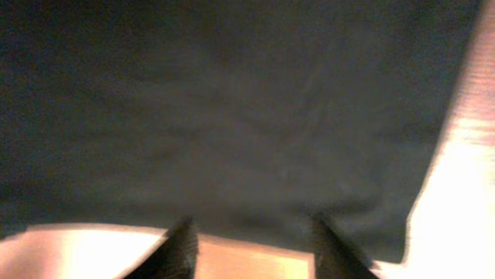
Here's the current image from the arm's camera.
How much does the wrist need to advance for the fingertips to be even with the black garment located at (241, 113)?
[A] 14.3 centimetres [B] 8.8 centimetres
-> B
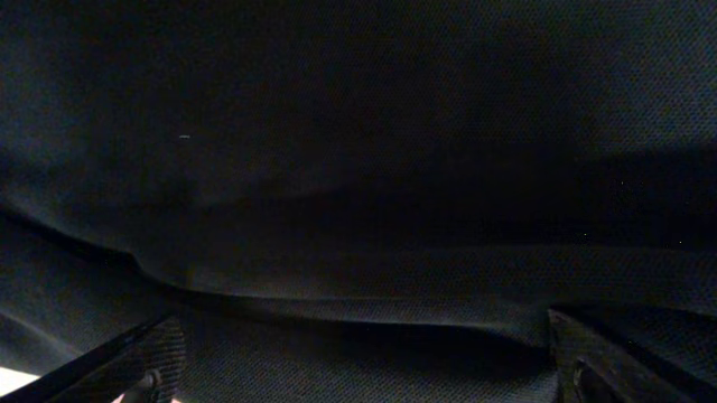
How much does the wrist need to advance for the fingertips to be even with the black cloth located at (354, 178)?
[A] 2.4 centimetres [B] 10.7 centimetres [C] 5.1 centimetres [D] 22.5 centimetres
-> A
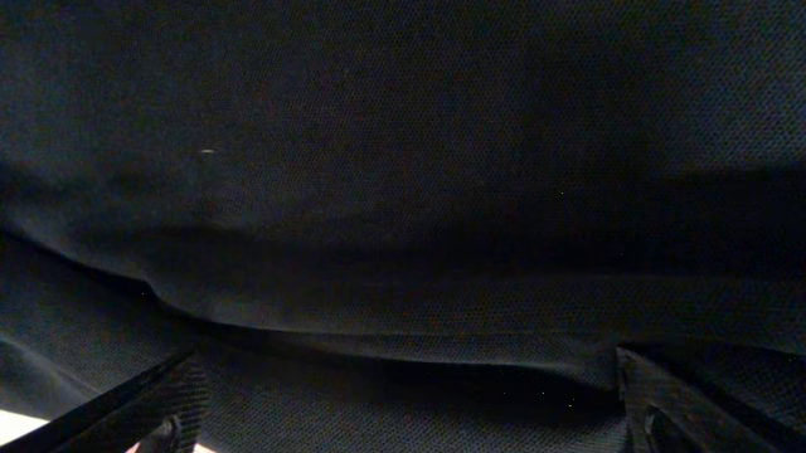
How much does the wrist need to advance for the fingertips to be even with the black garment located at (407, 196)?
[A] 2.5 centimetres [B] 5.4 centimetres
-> A
